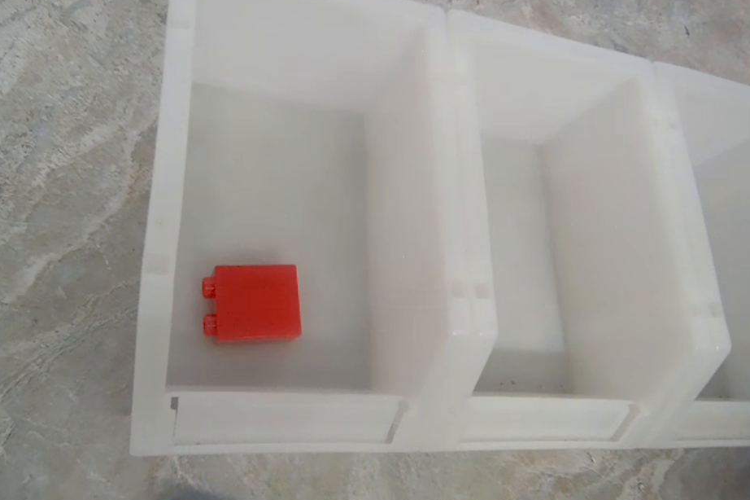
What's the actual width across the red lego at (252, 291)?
Something like 37 millimeters.
